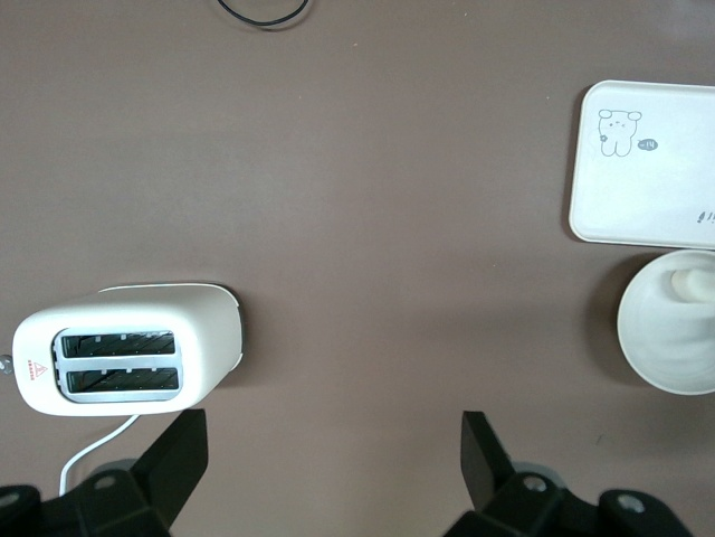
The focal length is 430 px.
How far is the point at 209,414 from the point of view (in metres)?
0.66

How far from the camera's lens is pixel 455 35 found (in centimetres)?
59.0

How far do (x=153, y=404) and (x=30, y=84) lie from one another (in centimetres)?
48.2

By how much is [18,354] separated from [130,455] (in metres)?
0.27

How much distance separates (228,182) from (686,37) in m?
0.66

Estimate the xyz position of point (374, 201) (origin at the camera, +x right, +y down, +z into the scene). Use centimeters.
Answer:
(2.0, -10.1, 61.7)

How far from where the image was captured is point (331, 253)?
0.63 m

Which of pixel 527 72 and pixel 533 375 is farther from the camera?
pixel 533 375

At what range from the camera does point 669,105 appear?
1.956 ft

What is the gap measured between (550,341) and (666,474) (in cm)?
28.5

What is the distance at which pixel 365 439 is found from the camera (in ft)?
2.16

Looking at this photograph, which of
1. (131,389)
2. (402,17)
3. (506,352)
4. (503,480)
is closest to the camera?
(503,480)

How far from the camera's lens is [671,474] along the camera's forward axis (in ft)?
2.18

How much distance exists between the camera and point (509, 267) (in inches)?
24.69

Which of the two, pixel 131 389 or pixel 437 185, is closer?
pixel 131 389

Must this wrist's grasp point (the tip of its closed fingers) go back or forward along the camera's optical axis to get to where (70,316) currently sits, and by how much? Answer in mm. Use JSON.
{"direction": "forward", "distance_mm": 315}

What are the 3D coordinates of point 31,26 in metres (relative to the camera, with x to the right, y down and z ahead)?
(-0.451, -0.338, 0.591)

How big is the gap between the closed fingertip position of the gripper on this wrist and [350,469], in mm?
555

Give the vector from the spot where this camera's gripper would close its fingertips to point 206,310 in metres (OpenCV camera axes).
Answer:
(-0.178, -0.017, 0.361)

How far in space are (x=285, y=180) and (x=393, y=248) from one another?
18.2 cm

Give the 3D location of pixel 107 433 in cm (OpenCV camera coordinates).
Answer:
(-38.9, 24.6, 65.9)

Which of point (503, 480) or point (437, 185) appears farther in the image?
point (437, 185)

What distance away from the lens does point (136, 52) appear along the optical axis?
594 millimetres

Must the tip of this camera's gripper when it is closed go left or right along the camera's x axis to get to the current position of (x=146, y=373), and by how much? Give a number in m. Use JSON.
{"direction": "left", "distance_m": 0.252}

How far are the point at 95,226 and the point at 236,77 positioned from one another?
0.29 m

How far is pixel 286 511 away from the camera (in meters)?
0.67

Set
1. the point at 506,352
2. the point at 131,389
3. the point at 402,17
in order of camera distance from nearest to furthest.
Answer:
the point at 131,389, the point at 402,17, the point at 506,352
